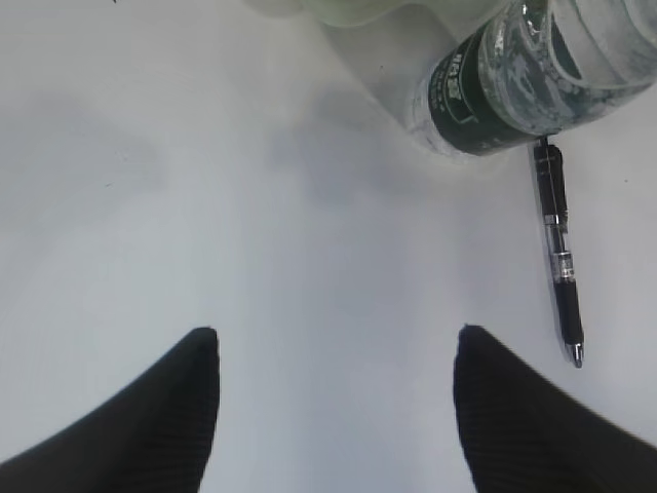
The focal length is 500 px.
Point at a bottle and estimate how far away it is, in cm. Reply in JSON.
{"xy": [550, 66], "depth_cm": 18.4}
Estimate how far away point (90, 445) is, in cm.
7.3
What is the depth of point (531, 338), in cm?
31.1
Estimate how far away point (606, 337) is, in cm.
32.3
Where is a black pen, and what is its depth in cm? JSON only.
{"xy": [548, 158], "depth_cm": 30.7}
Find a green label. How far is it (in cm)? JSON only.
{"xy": [464, 117], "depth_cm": 24.2}
